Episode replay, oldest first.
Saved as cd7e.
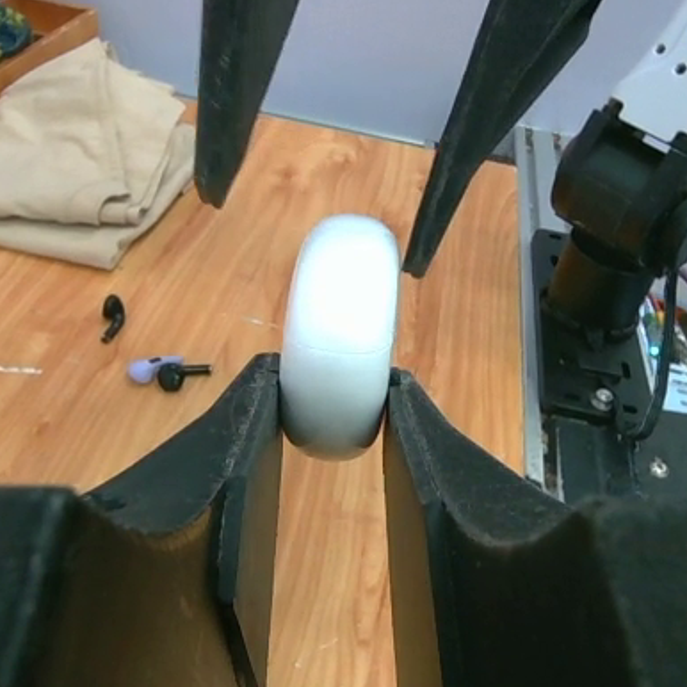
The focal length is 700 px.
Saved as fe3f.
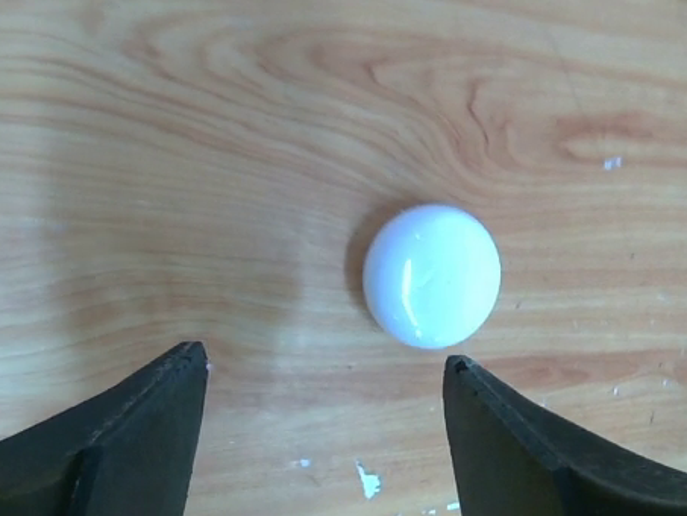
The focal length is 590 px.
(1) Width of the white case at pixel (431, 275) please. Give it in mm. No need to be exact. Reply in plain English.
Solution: Close to 49mm.
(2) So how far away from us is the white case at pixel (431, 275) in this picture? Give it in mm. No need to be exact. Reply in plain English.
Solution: About 196mm.
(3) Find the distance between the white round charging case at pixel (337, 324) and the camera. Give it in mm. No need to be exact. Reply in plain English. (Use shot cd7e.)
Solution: 121mm or so.
